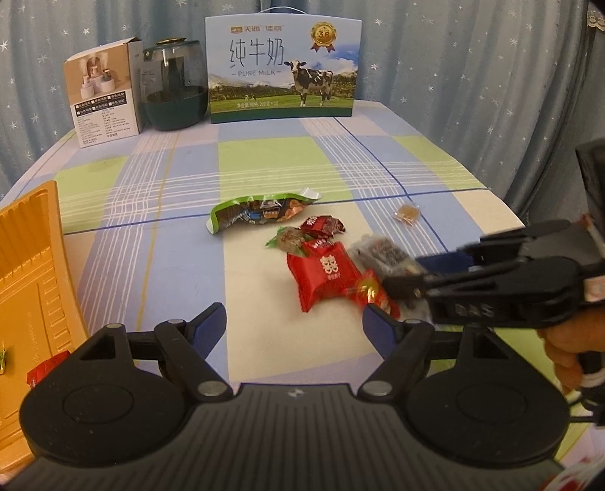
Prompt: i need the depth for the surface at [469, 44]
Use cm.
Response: Estimated at 62.1 cm.

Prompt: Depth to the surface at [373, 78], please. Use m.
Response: Roughly 0.644 m from the viewpoint.

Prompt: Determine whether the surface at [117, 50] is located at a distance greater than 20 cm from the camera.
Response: yes

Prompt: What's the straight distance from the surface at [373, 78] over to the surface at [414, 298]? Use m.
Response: It comes to 0.676 m.

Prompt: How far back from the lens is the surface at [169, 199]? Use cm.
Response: Close to 30.1 cm.

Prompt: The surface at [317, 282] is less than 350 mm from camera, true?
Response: yes

